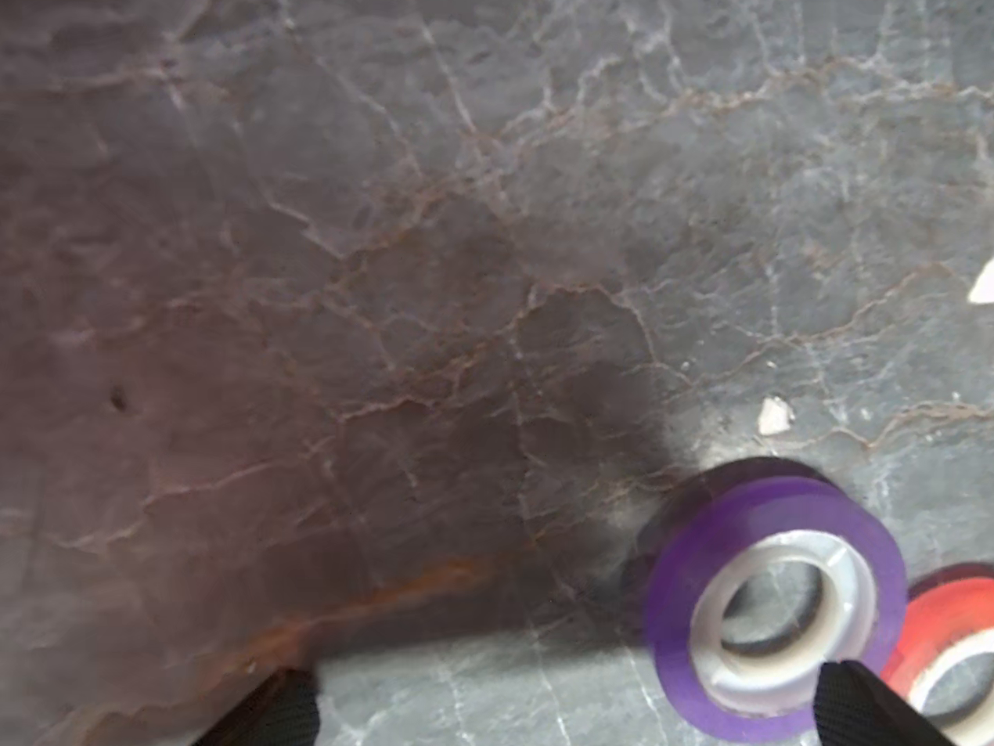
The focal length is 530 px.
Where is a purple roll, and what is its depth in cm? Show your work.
Pixel: (779, 510)
Opposite edges: (667, 696), (874, 517)
Apparent size = √((874 − 667)² + (696 − 517)²) = 274 px
Physical size ≈ 5.2 cm
Distance = focal length × physical size / apparent size = 530 × 5.2 / 274 = 10.1 cm
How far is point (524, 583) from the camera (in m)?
0.101
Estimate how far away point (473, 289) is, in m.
0.087
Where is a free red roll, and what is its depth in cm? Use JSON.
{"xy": [972, 615], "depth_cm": 11.4}
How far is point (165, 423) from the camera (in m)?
0.084
